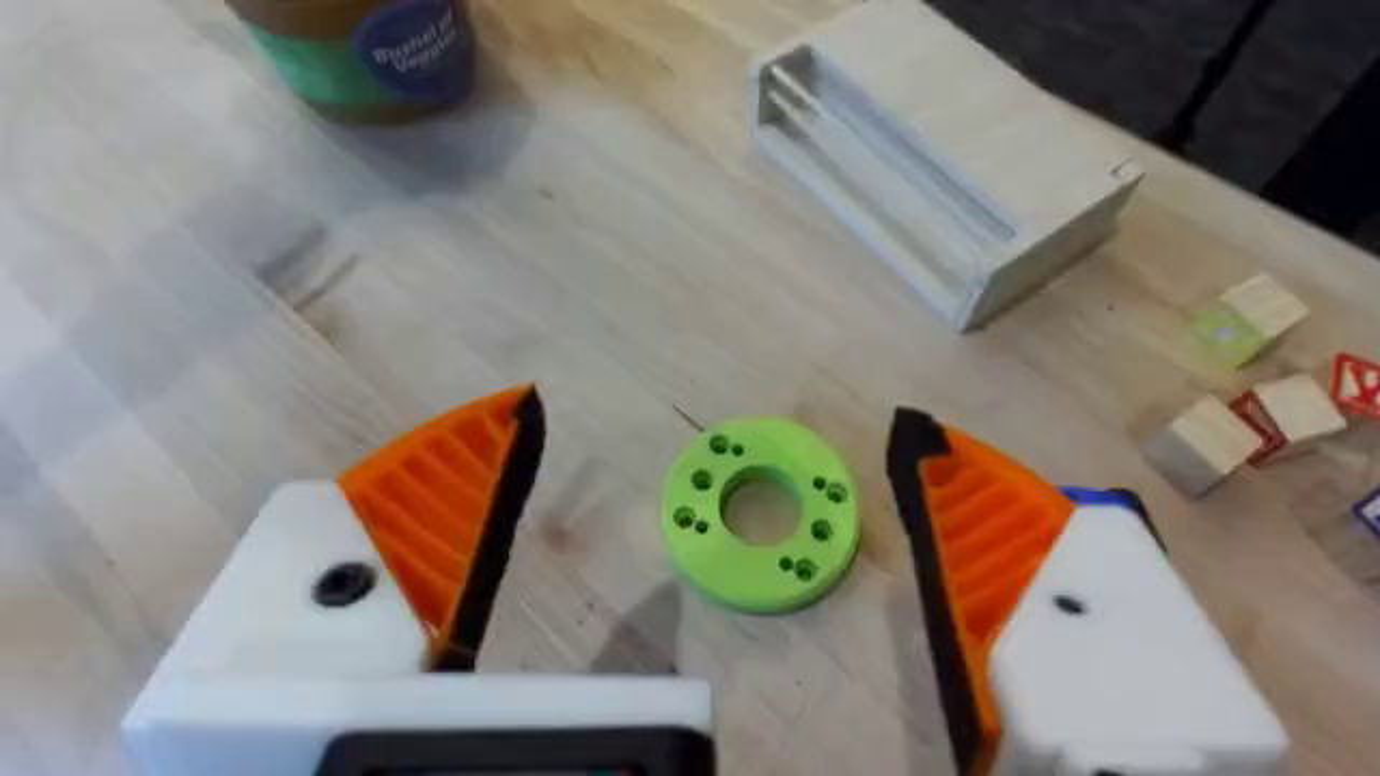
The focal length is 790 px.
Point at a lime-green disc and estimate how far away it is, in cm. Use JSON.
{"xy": [764, 578], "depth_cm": 33.4}
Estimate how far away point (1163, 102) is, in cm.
166.0
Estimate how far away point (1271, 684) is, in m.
0.327
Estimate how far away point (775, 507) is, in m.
0.366
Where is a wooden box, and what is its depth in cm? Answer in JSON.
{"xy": [960, 169], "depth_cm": 39.4}
